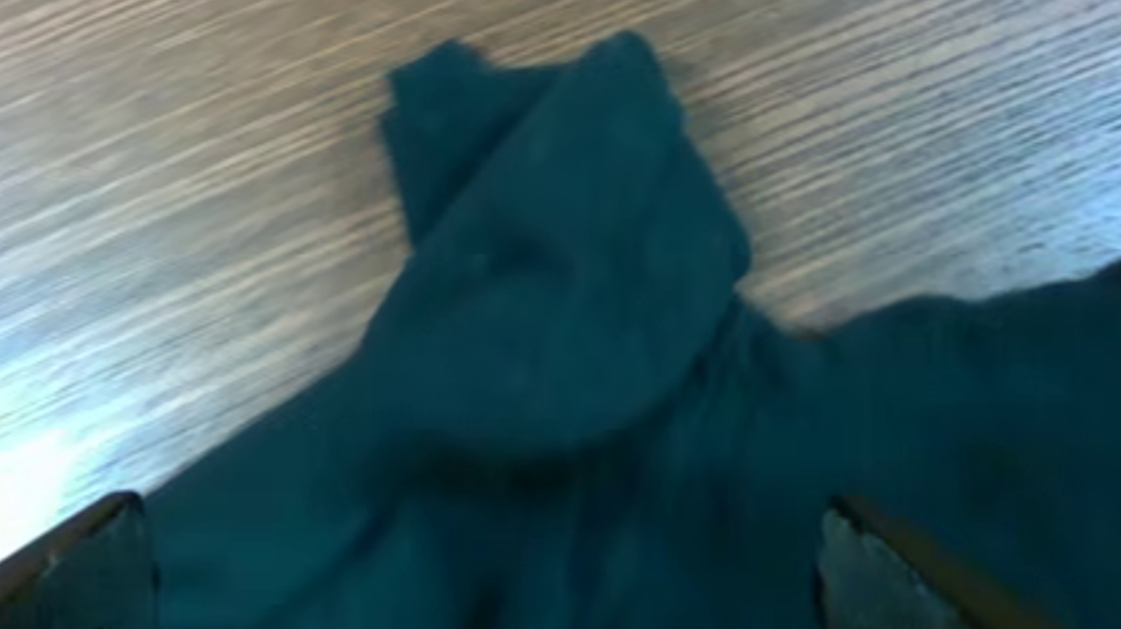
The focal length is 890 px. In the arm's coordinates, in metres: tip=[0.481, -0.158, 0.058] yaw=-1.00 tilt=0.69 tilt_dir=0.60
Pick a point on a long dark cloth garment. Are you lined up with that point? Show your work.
Long dark cloth garment: pixel (501, 531)
Where the gripper would land if lowered straight down: (495, 500)
Error right in the picture ~ 0.001 m
Error up in the picture ~ -0.006 m
Picture right, in the arm's axes = (cos(yaw), sin(yaw)) = (cos(-1.00), sin(-1.00)) = (0.540, -0.841)
Picture up, in the arm's axes = (-sin(yaw), cos(yaw)) = (0.841, 0.540)
Move = error right * picture right + error up * picture up = 0.001 * (0.540, -0.841) + (-0.006) * (0.841, 0.540) = (-0.005, -0.004) m
Goal = tip + move = (0.481, -0.158) + (-0.005, -0.004) = (0.476, -0.162) m
Distance to move = sqrt((-0.005)**2 + (-0.004)**2) = 0.006 m
Lined up (within 0.02 m)? 0.006 < 0.02, so yes
